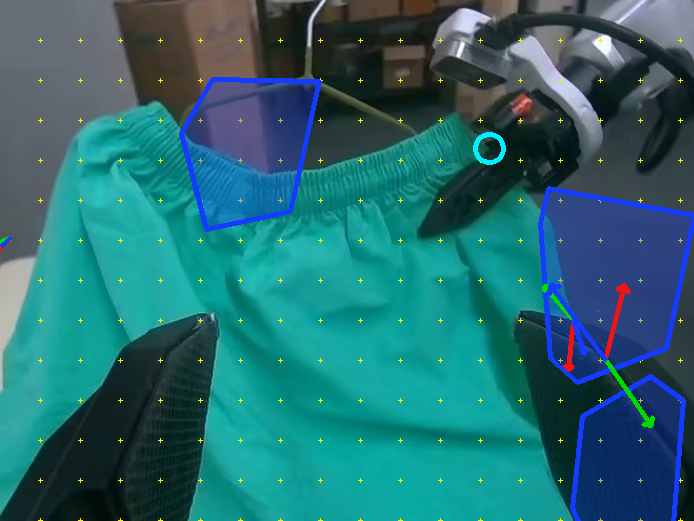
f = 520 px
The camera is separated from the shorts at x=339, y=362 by 11.8 inches.
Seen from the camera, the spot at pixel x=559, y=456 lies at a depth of 3.5 inches.
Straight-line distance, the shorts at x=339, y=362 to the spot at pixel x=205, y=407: 8.2 inches.
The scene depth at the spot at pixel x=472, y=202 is 12.3 inches.
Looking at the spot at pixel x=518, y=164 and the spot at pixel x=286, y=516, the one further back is the spot at pixel x=518, y=164.
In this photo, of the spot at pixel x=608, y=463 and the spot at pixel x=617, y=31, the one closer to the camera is the spot at pixel x=608, y=463.
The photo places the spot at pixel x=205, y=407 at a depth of 3.8 inches.
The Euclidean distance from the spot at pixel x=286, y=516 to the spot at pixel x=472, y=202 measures 7.9 inches.
